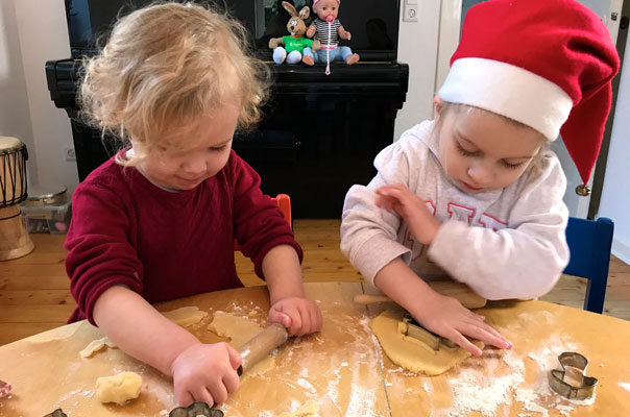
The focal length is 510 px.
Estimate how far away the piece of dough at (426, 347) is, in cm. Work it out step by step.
Opposite edges: (371, 321), (452, 368)
Actual size across the line of sight ≈ 13.9 cm
Size in pixels = √((452 - 371)² + (368 - 321)²) = 94 px
Depth = focal length × actual size / size in pixels = 510 × 13.9 / 94 = 75.4 cm
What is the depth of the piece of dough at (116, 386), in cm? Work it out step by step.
Opposite edges: (95, 387), (142, 387)
Actual size across the line of sight ≈ 5.8 cm
Size in pixels = 142 - 95 = 47 px
Depth = focal length × actual size / size in pixels = 510 × 5.8 / 47 = 62.9 cm
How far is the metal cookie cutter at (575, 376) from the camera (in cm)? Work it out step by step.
Opposite edges: (548, 379), (597, 379)
Actual size across the line of sight ≈ 6.8 cm
Size in pixels = 597 - 548 = 49 px
Depth = focal length × actual size / size in pixels = 510 × 6.8 / 49 = 70.8 cm
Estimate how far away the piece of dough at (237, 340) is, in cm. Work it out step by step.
Opposite edges: (217, 310), (267, 372)
Actual size across the line of sight ≈ 12.5 cm
Size in pixels = √((267 - 217)² + (372 - 310)²) = 80 px
Depth = focal length × actual size / size in pixels = 510 × 12.5 / 80 = 79.7 cm
